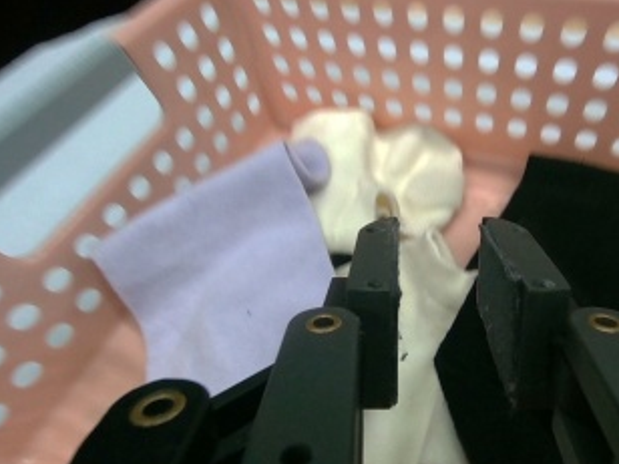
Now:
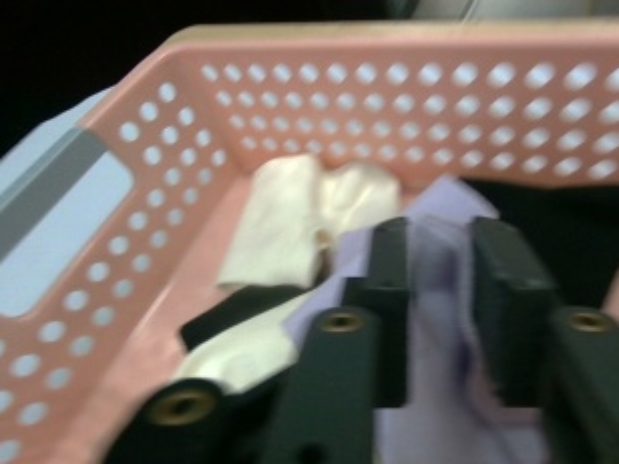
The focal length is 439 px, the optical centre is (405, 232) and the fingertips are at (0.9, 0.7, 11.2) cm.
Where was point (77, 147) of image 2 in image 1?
[105, 63]
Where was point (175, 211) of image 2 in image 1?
[203, 158]
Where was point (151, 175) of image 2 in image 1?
[182, 111]
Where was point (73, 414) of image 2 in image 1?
[72, 379]
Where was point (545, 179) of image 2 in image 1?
out of view
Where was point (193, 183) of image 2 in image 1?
[225, 128]
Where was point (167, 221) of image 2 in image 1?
[194, 168]
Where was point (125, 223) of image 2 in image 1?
[148, 163]
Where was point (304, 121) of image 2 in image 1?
[361, 72]
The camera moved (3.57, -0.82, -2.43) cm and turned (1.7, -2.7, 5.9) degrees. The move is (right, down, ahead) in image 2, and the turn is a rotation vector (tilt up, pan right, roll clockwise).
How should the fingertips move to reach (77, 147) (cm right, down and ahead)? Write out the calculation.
Same point in image 1: (105, 63)
Lens distortion: small
Corrected for the turn = (105, 63) rotated by (-1.7, 2.7, -5.9) degrees = (123, 112)
Disparity in x = 123 - 77 = 46 px
Pixels from centre = 123 - 405 = -282 px
Depth = (focal length × move right - pixels from centre × move ahead) / disparity = (439 × 3.57 - (-282) × (-2.43)) / 46 = (1567.23 - 685.26) / 46 = 881.97 / 46 = 19.2 cm
Right of the camera ≈ -14.5 cm
Down from the camera ≈ -3.8 cm
Offset = (right, down, depth) - fingertips = (-14.5, -3.8, 19.2) - (0.9, 0.7, 11.2) = (-15.4, -4.5, 8.0) cm
If I closed now, would that point be between the fingertips? no
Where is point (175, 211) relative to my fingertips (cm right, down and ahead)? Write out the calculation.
Same point in image 1: (203, 158)
Lens distortion: small
Corrected for the turn = (203, 158) rotated by (-1.7, 2.7, -5.9) degrees = (223, 192)
Disparity in x = 223 - 175 = 48 px
Pixels from centre = 223 - 405 = -182 px
Depth = (focal length × move right - pixels from centre × move ahead) / disparity = (439 × 3.57 - (-182) × (-2.43)) / 48 = (1567.23 - 442.26) / 48 = 1124.97 / 48 = 23.4 cm
Right of the camera = (x - centre x) × depth / focal length = (175 - 405) × 23.4 / 439 = -12.3 cm
Down from the camera = (y - centre y) × depth / focal length = (211 - 232) × 23.4 / 439 = -1.1 cm
Offset = (right, down, depth) - fingertips = (-12.3, -1.1, 23.4) - (0.9, 0.7, 11.2) = (-13.2, -1.8, 12.2) cm
If I closed now, would that point be between the fingertips? no
